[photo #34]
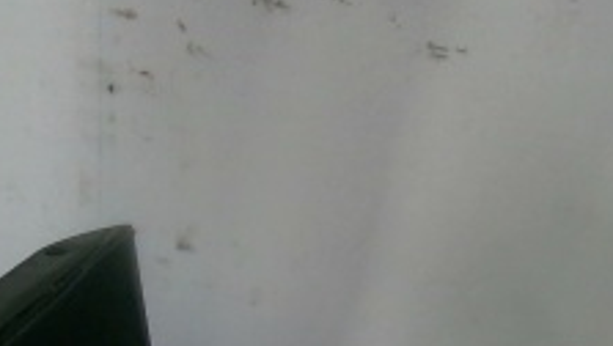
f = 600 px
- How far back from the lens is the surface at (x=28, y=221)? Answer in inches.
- about 11.5 inches
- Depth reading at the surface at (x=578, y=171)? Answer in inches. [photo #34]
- about 9.6 inches
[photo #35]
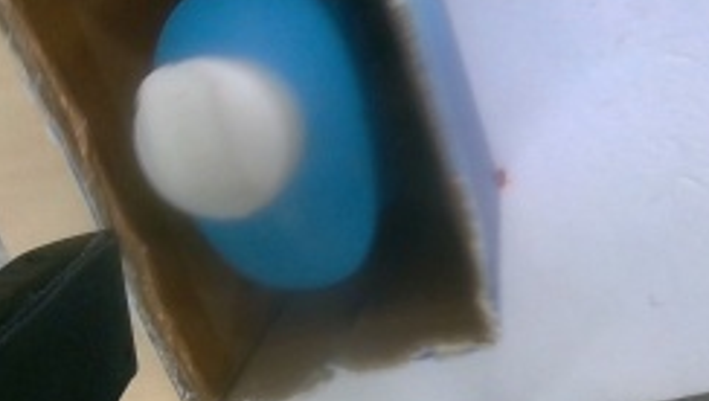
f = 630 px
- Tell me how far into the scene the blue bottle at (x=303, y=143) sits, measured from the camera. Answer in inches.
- about 5.4 inches
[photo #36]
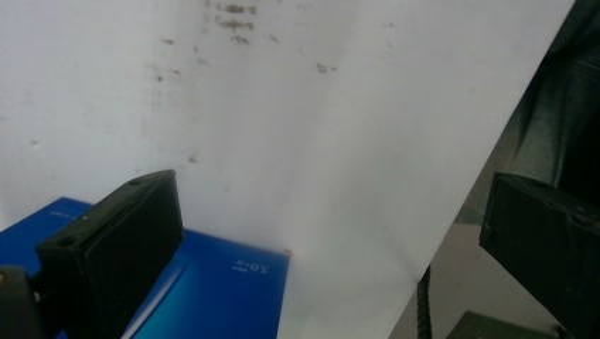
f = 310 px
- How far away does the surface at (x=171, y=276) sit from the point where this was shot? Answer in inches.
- about 10.4 inches
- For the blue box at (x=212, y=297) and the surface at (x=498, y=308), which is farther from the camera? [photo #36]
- the surface at (x=498, y=308)
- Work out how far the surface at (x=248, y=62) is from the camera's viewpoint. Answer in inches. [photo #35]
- about 5.3 inches
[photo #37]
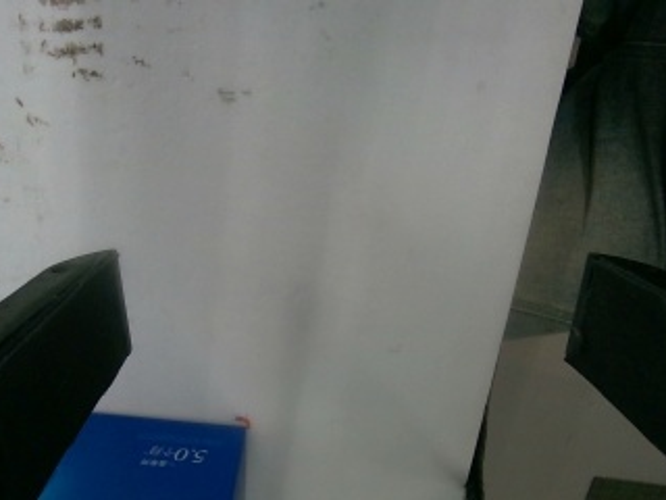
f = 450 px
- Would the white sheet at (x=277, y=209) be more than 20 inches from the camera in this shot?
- no
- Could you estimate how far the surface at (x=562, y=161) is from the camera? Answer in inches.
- about 14.8 inches
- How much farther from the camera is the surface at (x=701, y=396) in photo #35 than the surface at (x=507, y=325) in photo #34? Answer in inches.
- 6.5 inches
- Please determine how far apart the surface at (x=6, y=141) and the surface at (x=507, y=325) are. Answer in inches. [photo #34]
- about 9.6 inches
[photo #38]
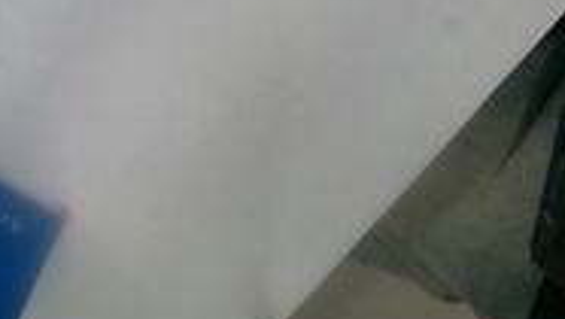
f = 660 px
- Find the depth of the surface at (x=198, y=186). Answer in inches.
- about 14.3 inches
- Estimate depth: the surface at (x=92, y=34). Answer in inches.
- about 12.6 inches
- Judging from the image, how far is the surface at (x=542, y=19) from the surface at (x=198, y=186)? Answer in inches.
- about 7.4 inches
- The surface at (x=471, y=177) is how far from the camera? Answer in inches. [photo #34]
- about 9.9 inches
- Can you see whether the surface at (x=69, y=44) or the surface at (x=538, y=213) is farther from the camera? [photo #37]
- the surface at (x=538, y=213)
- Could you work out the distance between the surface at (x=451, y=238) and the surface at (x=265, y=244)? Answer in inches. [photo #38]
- about 7.0 inches
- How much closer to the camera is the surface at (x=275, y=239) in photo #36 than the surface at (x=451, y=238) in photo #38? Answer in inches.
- 7.6 inches
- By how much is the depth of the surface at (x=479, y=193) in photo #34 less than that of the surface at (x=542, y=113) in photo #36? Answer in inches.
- 4.7 inches
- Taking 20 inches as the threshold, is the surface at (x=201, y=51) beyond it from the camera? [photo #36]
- no
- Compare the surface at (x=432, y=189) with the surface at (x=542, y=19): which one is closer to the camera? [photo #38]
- the surface at (x=542, y=19)
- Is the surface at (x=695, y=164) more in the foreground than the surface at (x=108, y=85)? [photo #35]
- no
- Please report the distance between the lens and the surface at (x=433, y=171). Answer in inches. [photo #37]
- about 9.2 inches
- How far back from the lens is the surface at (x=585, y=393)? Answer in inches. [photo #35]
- about 13.2 inches
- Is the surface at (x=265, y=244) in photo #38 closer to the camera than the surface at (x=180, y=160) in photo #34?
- no
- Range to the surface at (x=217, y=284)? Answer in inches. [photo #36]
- about 10.5 inches
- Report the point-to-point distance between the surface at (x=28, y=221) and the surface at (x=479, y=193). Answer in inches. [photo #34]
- about 8.2 inches
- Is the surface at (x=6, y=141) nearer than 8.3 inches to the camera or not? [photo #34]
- no
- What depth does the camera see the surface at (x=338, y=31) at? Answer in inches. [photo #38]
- about 13.0 inches
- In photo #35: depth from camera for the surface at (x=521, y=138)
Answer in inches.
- about 12.0 inches
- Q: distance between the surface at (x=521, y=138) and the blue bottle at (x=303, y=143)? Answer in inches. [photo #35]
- about 7.6 inches
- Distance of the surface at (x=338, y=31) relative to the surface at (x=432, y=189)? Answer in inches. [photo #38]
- about 7.9 inches
